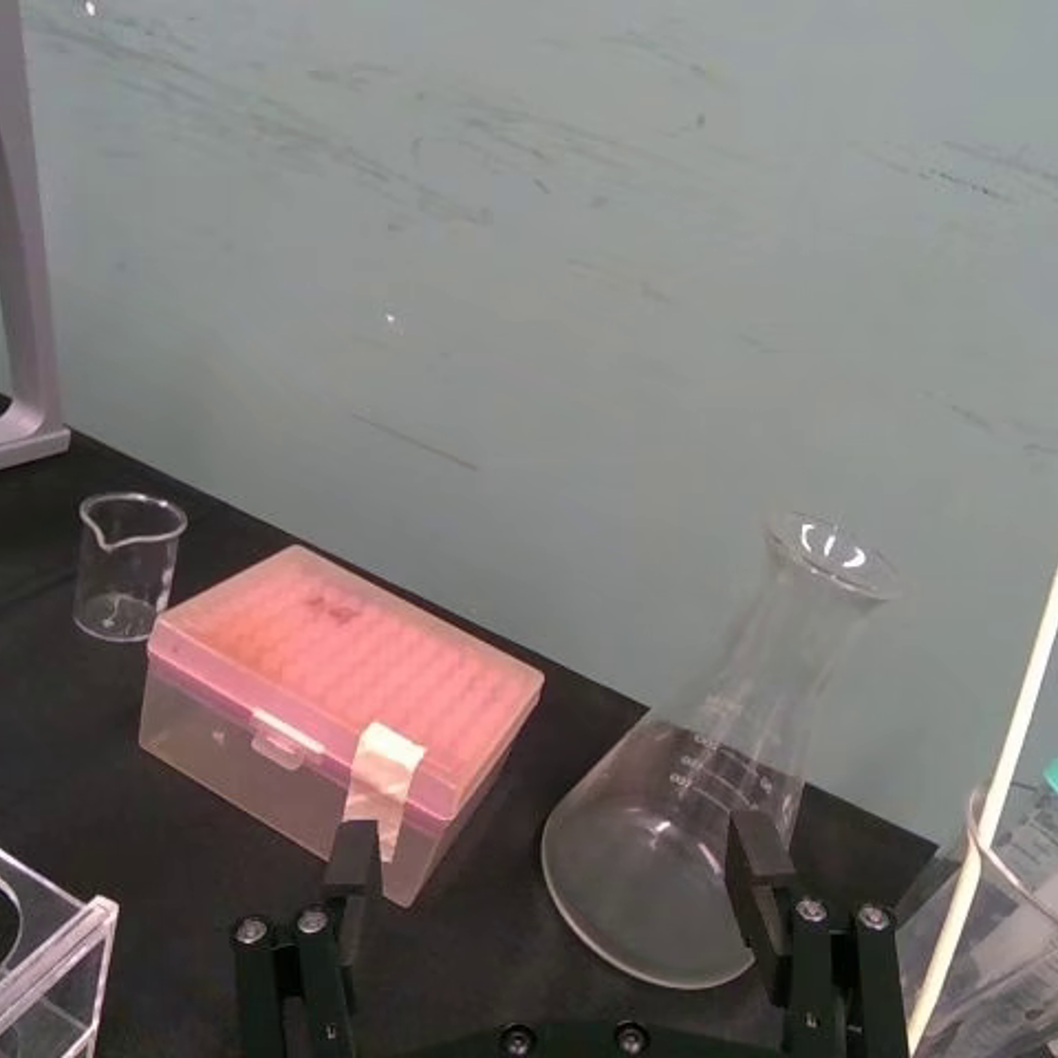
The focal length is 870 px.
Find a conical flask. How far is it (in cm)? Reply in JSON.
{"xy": [554, 871], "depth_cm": 30.2}
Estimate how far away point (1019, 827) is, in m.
0.279
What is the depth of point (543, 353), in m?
0.655
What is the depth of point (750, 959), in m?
0.300
